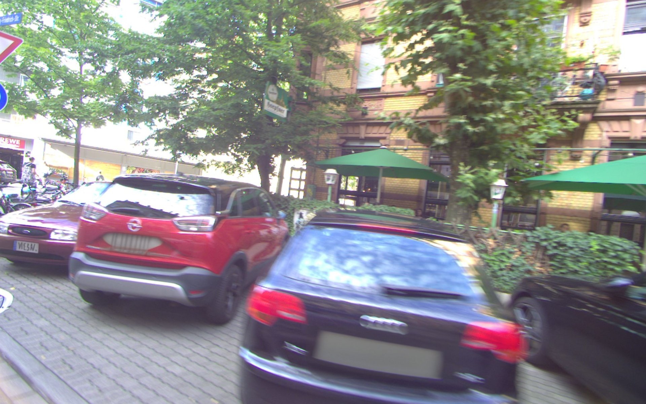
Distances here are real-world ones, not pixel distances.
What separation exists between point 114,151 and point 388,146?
84.2 feet

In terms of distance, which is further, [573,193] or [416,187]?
[416,187]

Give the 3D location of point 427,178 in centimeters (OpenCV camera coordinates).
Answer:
(339, -103, 1090)

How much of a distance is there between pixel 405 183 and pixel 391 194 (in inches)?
25.2

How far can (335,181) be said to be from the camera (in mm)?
8810

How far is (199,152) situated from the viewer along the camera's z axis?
9394 millimetres

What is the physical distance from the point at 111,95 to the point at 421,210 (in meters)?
11.4

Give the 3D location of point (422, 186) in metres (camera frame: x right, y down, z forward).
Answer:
(3.34, -0.82, 11.33)

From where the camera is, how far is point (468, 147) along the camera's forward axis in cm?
777

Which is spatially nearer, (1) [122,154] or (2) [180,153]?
(2) [180,153]

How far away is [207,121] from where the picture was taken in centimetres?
781

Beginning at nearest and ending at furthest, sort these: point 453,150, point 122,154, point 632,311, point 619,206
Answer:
1. point 632,311
2. point 453,150
3. point 619,206
4. point 122,154

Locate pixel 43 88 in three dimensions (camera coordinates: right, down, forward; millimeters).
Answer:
(-9211, -3859, 10870)

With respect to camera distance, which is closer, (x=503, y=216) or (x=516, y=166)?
(x=516, y=166)

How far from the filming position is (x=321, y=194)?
13366mm

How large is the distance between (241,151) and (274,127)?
1.46 meters

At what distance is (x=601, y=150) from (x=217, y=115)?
365 inches

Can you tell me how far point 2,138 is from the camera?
26047mm

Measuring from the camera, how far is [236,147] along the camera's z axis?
975cm

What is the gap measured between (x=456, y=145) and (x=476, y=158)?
0.59 metres

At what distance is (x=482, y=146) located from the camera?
7.24 m

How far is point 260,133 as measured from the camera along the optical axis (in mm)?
8794

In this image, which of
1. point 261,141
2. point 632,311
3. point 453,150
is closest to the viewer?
point 632,311
